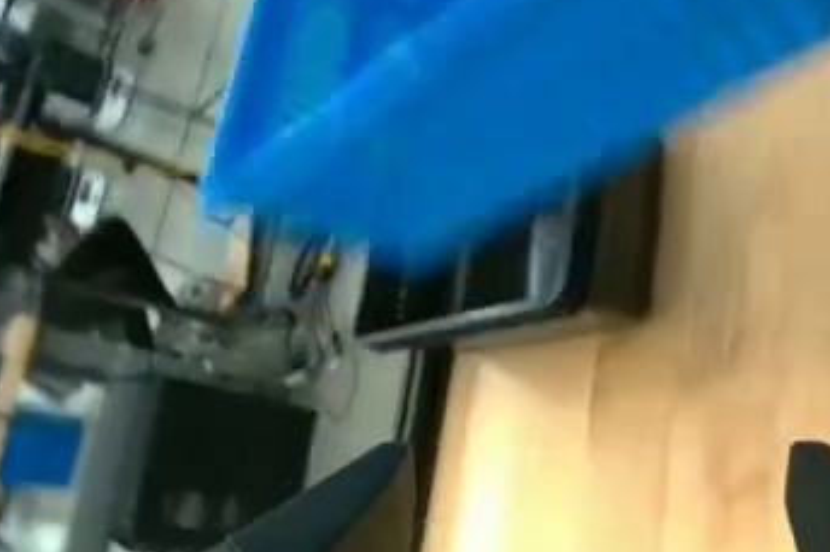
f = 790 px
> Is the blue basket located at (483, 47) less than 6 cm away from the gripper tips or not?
no
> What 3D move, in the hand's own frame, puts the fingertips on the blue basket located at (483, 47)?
1.9 cm to the left, then 5.8 cm up, then 5.1 cm forward
